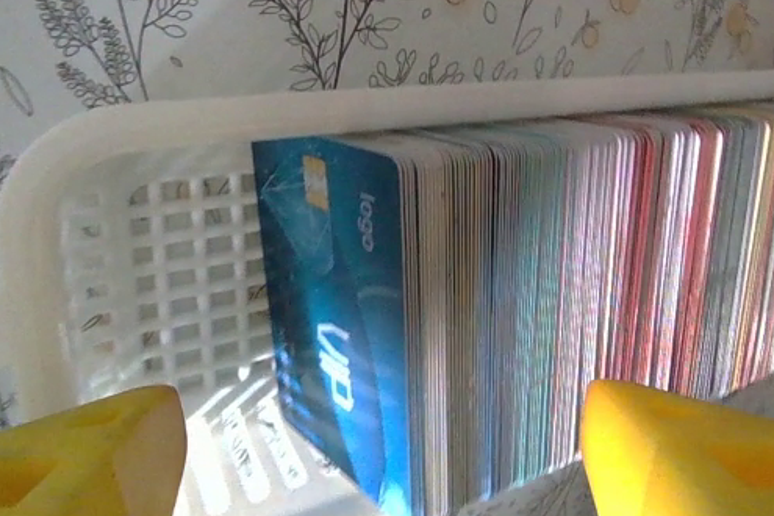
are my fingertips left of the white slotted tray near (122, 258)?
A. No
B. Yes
A. No
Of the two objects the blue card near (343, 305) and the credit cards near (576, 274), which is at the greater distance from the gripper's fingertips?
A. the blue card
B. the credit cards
B. the credit cards
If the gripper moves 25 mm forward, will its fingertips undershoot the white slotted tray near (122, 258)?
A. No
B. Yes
B. Yes
